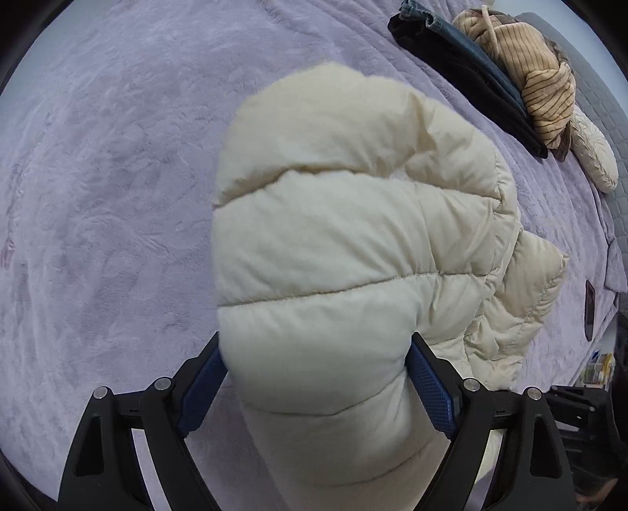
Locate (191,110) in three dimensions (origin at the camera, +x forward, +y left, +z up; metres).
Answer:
(0.145, 0.101, 0.125)

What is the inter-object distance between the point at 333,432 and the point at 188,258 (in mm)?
128

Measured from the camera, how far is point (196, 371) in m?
0.075

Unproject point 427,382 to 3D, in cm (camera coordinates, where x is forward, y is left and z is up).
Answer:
(7.8, -4.2, -4.5)

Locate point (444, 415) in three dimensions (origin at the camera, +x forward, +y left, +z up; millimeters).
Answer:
(61, -43, -50)

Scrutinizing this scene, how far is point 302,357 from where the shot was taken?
74mm

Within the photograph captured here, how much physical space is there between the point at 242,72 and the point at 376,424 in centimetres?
27.3

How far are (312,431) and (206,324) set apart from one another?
87mm

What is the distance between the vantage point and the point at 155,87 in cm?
13.3

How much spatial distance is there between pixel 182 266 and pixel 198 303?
0.027 metres

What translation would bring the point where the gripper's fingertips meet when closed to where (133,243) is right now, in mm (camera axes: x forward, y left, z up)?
(4, 130, 50)

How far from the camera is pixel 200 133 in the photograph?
150 millimetres

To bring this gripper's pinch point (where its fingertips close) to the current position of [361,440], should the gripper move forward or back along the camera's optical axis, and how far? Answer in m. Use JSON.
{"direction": "back", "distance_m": 0.051}

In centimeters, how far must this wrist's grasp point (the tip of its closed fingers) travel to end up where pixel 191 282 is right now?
8.2

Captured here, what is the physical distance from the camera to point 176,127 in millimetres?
142

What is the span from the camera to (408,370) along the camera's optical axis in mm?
93

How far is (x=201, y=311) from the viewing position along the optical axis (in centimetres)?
13.2

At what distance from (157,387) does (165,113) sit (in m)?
0.191

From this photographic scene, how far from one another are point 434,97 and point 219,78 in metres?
0.257

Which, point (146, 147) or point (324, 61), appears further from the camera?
point (324, 61)

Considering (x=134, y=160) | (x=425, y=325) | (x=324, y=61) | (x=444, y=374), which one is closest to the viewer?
(x=444, y=374)

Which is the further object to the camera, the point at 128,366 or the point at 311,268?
the point at 128,366

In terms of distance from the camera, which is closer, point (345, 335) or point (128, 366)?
point (345, 335)

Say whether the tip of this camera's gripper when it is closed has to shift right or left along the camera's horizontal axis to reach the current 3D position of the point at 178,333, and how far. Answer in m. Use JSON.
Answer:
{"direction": "left", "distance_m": 0.083}

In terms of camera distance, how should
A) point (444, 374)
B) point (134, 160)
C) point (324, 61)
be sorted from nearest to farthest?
point (444, 374)
point (134, 160)
point (324, 61)

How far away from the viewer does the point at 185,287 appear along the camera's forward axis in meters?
0.134

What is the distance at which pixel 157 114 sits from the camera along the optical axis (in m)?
0.133
